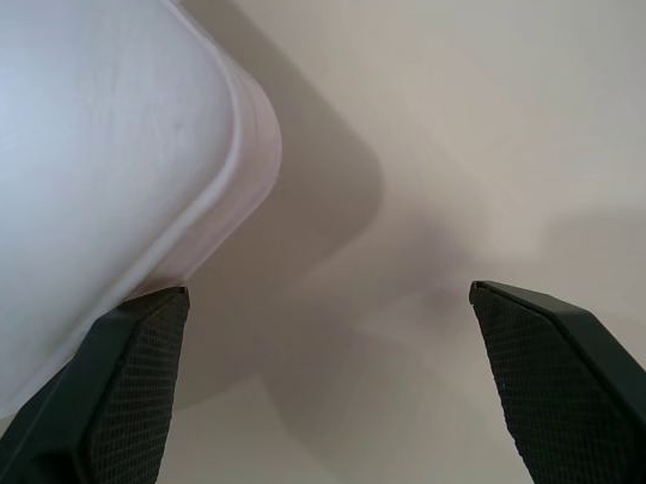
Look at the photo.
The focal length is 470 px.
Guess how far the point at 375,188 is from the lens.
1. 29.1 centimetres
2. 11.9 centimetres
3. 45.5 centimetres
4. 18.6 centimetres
2. 11.9 centimetres
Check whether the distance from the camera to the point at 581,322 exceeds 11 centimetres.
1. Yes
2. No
2. No
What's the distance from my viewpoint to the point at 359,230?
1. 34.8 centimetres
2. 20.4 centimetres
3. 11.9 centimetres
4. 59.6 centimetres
3. 11.9 centimetres
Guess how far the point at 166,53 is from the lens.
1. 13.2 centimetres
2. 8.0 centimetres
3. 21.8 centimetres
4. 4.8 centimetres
2. 8.0 centimetres
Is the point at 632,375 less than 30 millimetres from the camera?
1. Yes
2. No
2. No
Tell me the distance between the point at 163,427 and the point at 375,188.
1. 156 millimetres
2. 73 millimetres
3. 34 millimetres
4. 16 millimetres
2. 73 millimetres
